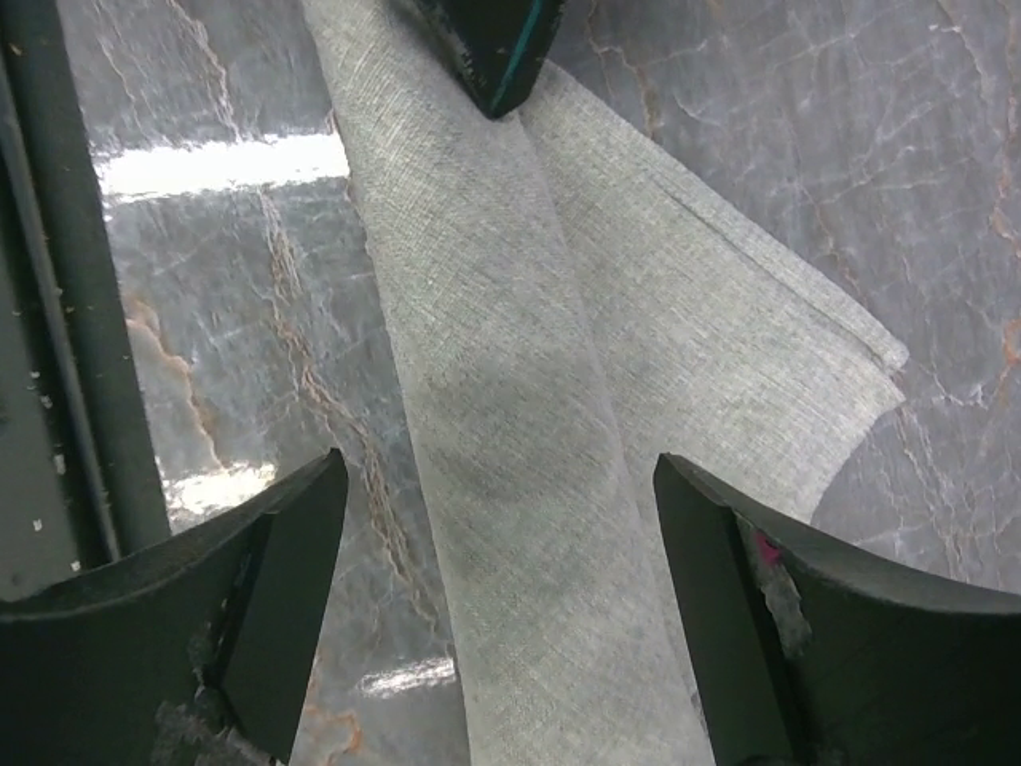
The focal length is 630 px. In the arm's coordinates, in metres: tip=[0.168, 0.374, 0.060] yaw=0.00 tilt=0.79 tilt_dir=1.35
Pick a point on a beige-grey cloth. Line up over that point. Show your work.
Beige-grey cloth: at (533, 275)
Spot straight below the gripper: (488, 459)
Gap right in the picture ≈ 0.013 m
Gap up in the picture ≈ 0.047 m
Picture right, in the arm's axes = (cos(yaw), sin(yaw)) = (cos(0.00), sin(0.00)) = (1.000, 0.000)
Picture up, in the arm's axes = (-sin(yaw), cos(yaw)) = (0.000, 1.000)
Move = gap right · picture right + gap up · picture up = 0.013 · (1.000, 0.000) + 0.047 · (0.000, 1.000) = (0.013, 0.047) m
New position = tip + move = (0.168, 0.374) + (0.013, 0.047) = (0.181, 0.421) m
Length of the move = √(0.013² + 0.047²) = 0.049 m
Lined up before the move (within 0.02 m)? 0.049 ≥ 0.02, so no
